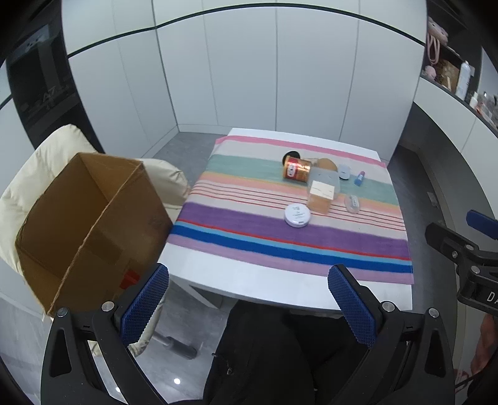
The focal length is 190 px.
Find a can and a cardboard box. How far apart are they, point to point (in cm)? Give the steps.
Can: at (296, 169), depth: about 43.0 cm
Cardboard box: at (101, 222), depth: about 20.9 cm
Offset across the image: about 33.8 cm
Depth offset = 43.0 - 20.9 = 22.1 cm
Straight-line distance = sqrt(offset across the image^2 + depth offset^2) = sqrt(33.8^2 + 22.1^2) = 40.4 cm
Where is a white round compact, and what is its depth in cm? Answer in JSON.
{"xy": [296, 215], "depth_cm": 38.2}
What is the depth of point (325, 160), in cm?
49.2
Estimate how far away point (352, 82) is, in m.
0.826
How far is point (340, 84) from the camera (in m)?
0.872
